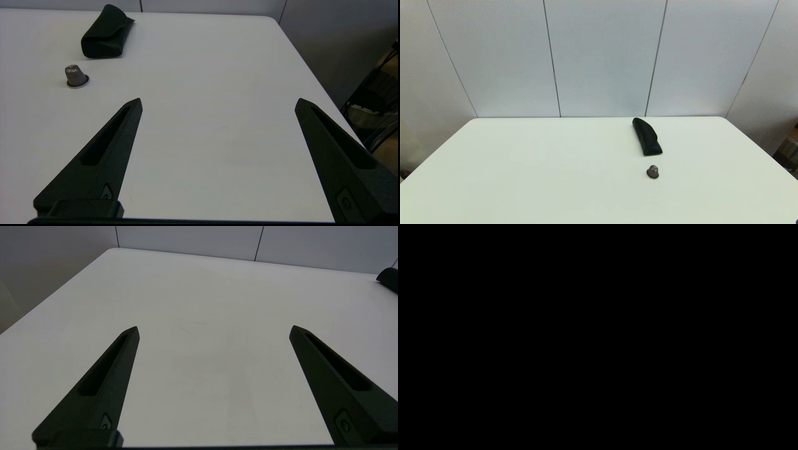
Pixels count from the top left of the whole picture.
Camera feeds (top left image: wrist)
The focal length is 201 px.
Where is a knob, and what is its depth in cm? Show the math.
Location: (75, 76)
Opposite edges: (75, 64), (79, 86)
Size in the image = sqrt((79 - 75)^2 + (86 - 64)^2) = 22 px
Actual size ≈ 3.5 cm
Distance from the camera = focal length * actual size / size in the image = 201 * 3.5 / 22 = 32.0 cm
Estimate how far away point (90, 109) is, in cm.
29.3
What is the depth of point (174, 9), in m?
0.56
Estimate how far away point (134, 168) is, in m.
0.23
